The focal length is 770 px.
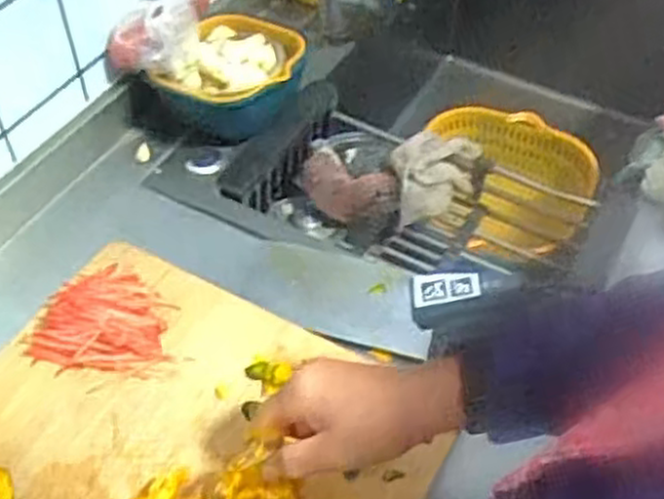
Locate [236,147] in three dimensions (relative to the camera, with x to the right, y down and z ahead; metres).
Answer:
(-0.096, -0.101, 0.782)

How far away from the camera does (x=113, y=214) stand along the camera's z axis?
0.734 m

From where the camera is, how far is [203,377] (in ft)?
1.960

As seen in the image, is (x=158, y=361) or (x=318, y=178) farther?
(x=318, y=178)

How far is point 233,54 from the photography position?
2.617ft

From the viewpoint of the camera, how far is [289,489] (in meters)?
0.491

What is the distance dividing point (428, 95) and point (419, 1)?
18.9cm

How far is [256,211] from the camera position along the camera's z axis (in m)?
0.744

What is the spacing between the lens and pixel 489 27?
50.27 inches

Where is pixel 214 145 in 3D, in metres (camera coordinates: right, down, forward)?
(-0.120, -0.106, 0.797)

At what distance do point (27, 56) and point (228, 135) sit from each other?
0.655 feet

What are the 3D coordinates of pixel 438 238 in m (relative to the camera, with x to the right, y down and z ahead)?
(0.113, -0.011, 0.827)

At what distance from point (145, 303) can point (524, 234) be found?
42.7cm

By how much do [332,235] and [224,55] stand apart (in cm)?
21.3

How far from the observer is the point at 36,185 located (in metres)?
0.731

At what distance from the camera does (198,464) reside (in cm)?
54.6

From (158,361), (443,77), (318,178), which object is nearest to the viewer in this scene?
(158,361)

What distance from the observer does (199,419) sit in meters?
0.572

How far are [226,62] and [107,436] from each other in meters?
0.394

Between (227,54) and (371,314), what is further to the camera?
(227,54)

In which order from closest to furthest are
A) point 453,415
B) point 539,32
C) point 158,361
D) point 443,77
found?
point 453,415
point 158,361
point 443,77
point 539,32

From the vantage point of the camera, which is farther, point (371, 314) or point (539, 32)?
point (539, 32)

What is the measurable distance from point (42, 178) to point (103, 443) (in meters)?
0.294
